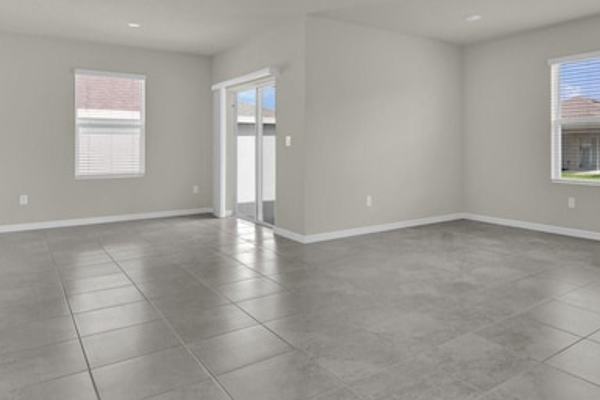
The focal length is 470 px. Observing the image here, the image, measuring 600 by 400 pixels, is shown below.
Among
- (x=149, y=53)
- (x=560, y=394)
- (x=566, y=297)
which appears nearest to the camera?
(x=560, y=394)

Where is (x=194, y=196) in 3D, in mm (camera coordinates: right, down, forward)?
(-1695, -99, 8147)

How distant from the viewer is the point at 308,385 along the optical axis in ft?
7.70

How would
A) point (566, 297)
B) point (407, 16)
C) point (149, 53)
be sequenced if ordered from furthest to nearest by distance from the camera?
point (149, 53) → point (407, 16) → point (566, 297)

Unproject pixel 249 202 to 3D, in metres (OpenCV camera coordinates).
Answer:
(-0.76, 0.01, 7.62)

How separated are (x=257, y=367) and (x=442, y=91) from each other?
5264 mm

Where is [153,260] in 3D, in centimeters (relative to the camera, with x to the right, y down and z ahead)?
(-141, 57, 499)

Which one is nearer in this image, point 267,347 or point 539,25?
point 267,347

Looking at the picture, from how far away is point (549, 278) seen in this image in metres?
3.79

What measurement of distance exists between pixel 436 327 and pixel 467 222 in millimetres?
4028

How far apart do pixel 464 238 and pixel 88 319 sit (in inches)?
158

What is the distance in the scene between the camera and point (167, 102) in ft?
25.4

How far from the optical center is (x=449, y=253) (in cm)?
483

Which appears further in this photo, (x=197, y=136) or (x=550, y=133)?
(x=197, y=136)

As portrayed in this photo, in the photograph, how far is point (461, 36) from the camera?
6.12m

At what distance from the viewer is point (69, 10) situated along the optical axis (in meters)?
5.43

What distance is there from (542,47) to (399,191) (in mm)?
2684

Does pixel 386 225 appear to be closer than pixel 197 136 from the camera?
Yes

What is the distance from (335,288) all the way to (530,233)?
10.7ft

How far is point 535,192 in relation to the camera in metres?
5.85

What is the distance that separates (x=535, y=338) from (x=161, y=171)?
6345 millimetres

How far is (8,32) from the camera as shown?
21.5 ft

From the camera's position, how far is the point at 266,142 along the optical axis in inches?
264
